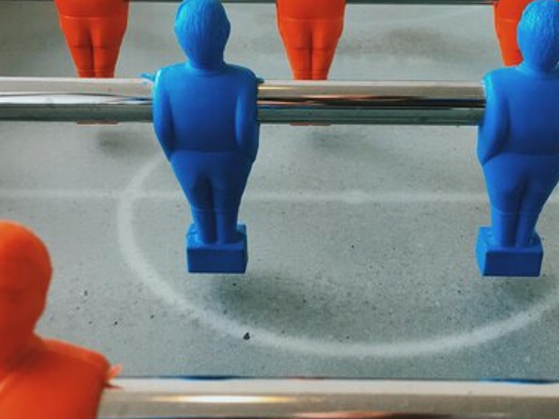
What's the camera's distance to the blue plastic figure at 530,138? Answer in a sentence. From the lens, the blue plastic figure at 530,138 is about 43.6 cm away.
